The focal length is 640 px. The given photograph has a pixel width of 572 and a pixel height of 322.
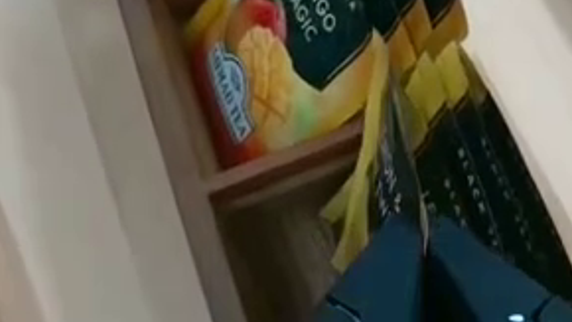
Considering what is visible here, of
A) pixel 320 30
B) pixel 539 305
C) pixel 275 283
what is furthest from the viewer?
pixel 275 283

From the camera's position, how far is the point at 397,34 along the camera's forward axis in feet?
0.487

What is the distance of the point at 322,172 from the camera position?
0.536 ft

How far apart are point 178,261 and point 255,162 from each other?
0.063 meters

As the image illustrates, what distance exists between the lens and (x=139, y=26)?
0.186 m

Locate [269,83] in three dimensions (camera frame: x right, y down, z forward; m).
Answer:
(-0.004, -0.021, 0.172)

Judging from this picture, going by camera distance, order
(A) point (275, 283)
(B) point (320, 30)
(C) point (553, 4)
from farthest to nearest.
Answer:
(C) point (553, 4) → (A) point (275, 283) → (B) point (320, 30)

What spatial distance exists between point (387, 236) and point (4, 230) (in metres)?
0.167

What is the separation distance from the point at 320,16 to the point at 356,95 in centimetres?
2.3

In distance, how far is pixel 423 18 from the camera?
0.147 metres

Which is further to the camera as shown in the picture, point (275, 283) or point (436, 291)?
point (275, 283)

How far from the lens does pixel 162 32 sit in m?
0.189

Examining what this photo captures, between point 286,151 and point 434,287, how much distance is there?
0.254ft

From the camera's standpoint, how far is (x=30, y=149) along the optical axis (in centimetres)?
23.1

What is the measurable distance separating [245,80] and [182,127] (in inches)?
0.83

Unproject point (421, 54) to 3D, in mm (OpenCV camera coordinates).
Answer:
(31, -25, 145)

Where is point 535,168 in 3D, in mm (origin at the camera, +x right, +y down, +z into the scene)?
(79, 2, 195)

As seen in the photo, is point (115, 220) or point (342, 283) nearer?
point (342, 283)

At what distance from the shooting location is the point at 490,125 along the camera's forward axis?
0.133 metres

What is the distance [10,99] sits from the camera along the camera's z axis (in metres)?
0.239

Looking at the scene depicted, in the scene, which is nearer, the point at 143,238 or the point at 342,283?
the point at 342,283

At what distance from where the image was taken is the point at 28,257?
0.219 m

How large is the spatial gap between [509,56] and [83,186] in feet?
0.490
